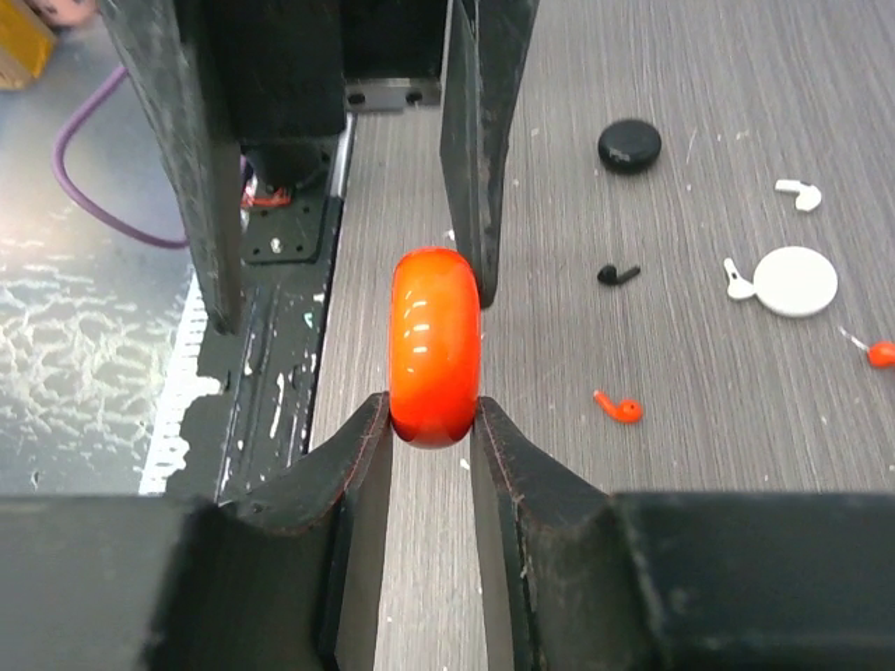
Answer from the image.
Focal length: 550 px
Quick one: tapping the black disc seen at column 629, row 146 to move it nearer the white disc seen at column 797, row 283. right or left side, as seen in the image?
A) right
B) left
B)
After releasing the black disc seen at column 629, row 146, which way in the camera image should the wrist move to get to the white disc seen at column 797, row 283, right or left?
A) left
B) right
B)
